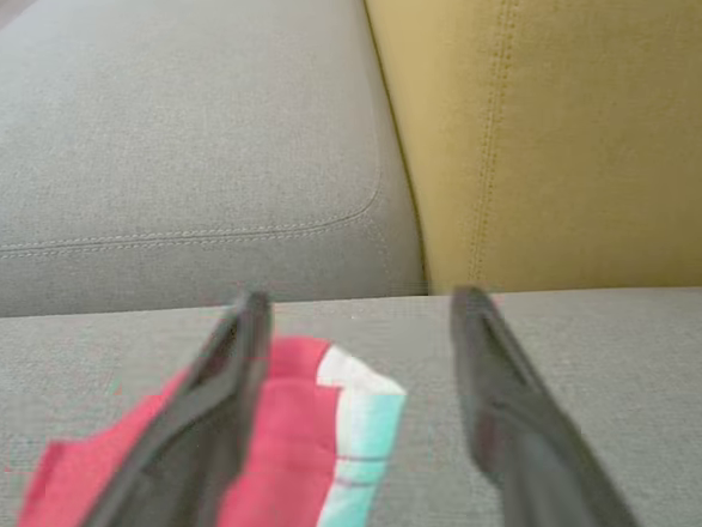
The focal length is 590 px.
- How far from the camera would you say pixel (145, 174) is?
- 19.5 inches.
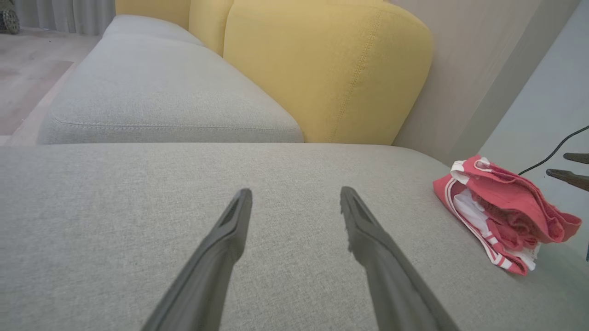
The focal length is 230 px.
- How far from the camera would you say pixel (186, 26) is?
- 83.3 inches.
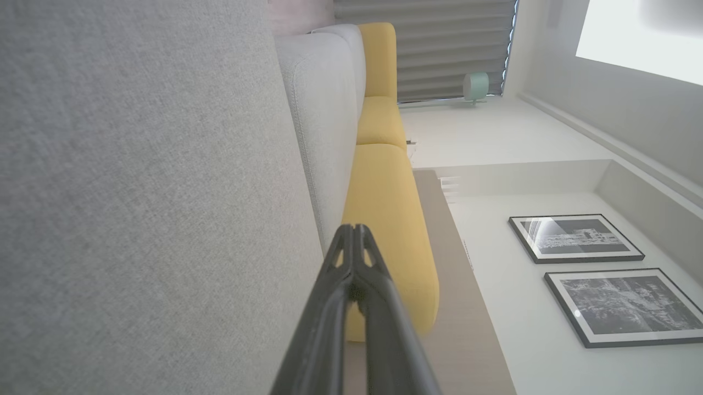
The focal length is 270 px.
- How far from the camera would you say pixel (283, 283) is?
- 12.0 inches.
